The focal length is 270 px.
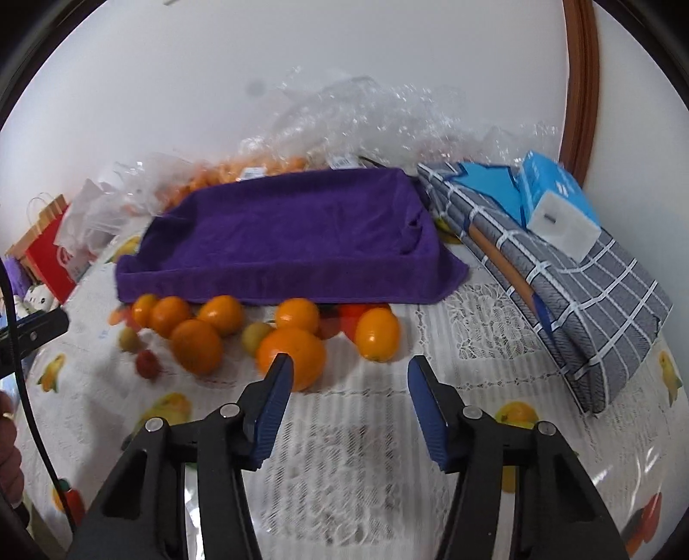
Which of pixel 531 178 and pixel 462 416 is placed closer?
pixel 462 416

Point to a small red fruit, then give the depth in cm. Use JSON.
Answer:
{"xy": [147, 363], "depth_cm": 16.4}

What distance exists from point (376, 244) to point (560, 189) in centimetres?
21.5

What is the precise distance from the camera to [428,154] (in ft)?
1.226

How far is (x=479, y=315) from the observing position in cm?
20.0

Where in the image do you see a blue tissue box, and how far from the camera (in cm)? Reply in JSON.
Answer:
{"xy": [555, 198], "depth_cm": 19.5}

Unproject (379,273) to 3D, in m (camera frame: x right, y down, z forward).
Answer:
(0.023, -0.015, 0.202)

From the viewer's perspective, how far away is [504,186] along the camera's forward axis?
29.3 cm

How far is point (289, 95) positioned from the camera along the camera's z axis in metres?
0.381

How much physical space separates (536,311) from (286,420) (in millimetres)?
202

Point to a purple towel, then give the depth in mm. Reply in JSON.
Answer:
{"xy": [280, 233], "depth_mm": 296}

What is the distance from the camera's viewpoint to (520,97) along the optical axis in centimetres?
33.3

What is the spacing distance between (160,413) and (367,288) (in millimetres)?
195

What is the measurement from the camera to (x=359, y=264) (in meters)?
0.200

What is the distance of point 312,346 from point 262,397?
7.4cm

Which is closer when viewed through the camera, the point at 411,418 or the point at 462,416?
the point at 462,416

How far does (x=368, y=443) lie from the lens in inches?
5.51

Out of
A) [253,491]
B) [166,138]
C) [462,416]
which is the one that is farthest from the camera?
[166,138]

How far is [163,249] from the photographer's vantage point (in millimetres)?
280

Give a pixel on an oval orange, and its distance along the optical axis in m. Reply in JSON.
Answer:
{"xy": [377, 334], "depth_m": 0.174}

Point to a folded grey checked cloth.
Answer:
(572, 292)

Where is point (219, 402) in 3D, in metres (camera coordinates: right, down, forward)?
(-0.092, 0.078, 0.160)
